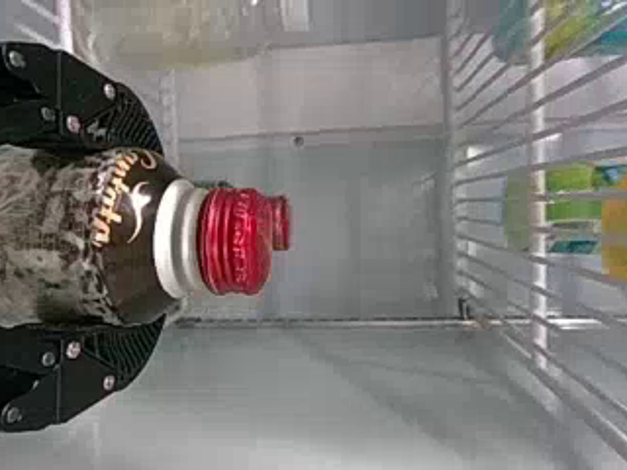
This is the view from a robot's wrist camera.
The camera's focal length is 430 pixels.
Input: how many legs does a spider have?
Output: A spider has eight legs.
Input: Estimate the real-world distance between point 222,353 and the point at 130,235.
Output: About 230 millimetres
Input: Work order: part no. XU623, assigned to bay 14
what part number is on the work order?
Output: XU623
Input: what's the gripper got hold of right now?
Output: a dark bottle with a red cap
Input: Distance of the point at 130,235 from the lens?
Output: About 136 millimetres
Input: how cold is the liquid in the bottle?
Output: can't tell from a photo
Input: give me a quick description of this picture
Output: A black gripper holds a dark bottle with a red cap in front of what looks like a fridge interior, with white wire racks and colourful items off to the right.
